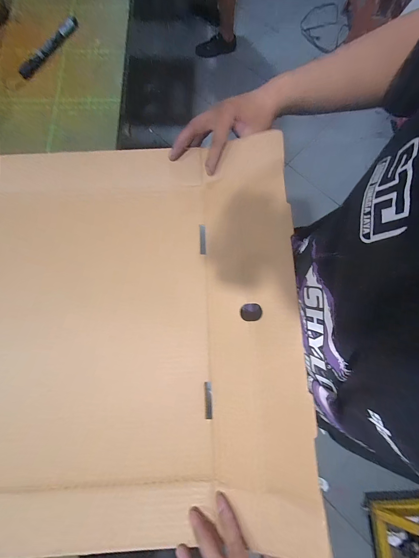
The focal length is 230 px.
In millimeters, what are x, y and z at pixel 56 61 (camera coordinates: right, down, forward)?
(-248, -356, 374)

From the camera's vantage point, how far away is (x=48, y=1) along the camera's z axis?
0.41 m

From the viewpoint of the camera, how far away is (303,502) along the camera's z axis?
0.712 ft

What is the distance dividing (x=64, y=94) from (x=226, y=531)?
23.97 inches

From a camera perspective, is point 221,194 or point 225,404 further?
point 221,194

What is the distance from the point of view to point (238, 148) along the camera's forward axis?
29.1 cm

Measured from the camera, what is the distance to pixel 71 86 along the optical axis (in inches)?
14.38

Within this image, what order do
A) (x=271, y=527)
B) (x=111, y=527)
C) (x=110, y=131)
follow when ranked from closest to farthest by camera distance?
(x=271, y=527)
(x=111, y=527)
(x=110, y=131)

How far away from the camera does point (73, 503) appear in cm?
25.2

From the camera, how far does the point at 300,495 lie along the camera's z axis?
21.9 cm

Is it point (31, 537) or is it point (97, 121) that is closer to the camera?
point (31, 537)

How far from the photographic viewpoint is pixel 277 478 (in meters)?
0.23

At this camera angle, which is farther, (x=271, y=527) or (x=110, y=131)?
(x=110, y=131)

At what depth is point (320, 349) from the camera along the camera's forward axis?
208 mm

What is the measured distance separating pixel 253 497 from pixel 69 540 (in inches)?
7.41

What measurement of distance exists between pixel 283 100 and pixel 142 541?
50.4 centimetres

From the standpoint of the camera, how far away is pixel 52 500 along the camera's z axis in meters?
0.25

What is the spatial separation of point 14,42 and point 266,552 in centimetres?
75.3

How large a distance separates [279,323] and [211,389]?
0.370ft

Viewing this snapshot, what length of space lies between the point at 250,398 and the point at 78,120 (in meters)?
0.46

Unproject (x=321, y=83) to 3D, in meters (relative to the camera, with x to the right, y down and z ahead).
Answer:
(0.133, -0.230, 0.263)

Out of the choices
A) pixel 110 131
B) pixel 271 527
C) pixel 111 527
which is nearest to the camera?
pixel 271 527

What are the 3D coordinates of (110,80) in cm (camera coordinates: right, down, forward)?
(-16.0, -32.3, 37.1)
